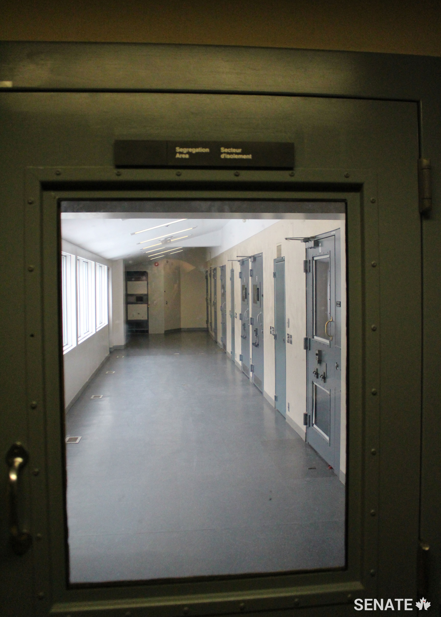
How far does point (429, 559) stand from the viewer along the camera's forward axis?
1249mm

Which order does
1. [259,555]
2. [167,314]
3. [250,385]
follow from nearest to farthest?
[259,555] → [250,385] → [167,314]

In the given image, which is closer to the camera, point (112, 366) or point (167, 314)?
point (112, 366)

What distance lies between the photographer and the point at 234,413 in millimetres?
6129

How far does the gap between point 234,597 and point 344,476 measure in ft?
9.94

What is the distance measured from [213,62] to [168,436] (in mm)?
4641

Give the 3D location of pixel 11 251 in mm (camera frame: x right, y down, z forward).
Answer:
(-580, -158, 1143)

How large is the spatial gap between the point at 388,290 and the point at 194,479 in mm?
3315

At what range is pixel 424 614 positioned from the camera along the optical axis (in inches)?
49.0

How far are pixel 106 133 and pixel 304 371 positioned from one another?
4.13 meters

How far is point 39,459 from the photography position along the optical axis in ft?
3.77

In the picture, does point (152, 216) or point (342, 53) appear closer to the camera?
point (342, 53)

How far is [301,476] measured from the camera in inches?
158

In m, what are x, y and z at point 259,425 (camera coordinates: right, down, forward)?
(0.53, 1.58, 5.56)

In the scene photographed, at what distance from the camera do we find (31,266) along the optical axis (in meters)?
1.14

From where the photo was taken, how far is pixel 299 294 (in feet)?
16.6

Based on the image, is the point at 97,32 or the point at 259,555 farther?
the point at 259,555

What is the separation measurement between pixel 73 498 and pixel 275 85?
370 centimetres

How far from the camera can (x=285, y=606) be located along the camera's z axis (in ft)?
3.94

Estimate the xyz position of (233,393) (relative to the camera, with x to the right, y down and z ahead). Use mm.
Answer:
(226, 1515, 7344)

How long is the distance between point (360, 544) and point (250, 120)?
1317mm

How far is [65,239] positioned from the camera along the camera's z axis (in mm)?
6281

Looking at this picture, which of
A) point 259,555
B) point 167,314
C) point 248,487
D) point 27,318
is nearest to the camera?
point 27,318
